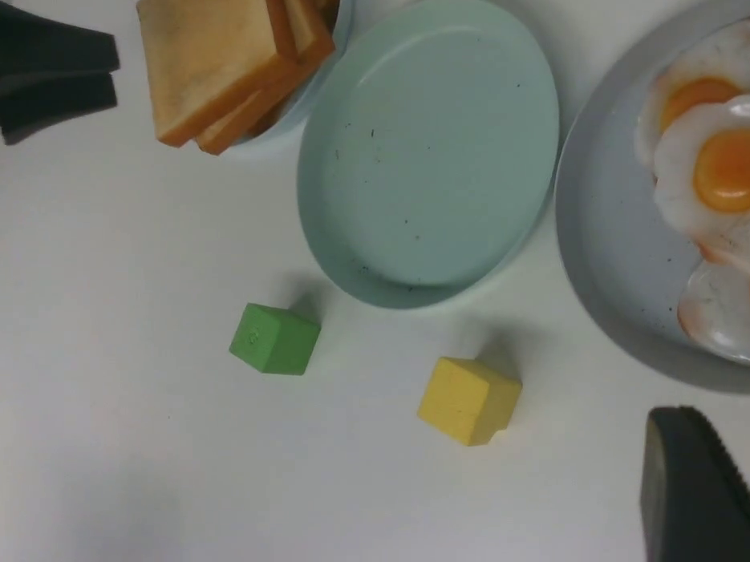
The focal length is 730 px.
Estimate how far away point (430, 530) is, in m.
0.407
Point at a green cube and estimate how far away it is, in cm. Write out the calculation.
Pixel: (276, 336)
Edges: (238, 327), (311, 355)
Span in the image = sqrt((311 - 238)^2 + (355 - 327)^2) = 78 px
True span: about 4.9 cm
Distance = focal length * true span / span in the image = 730 * 4.9 / 78 = 45.9 cm
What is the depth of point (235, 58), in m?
0.447
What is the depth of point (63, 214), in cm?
66.0
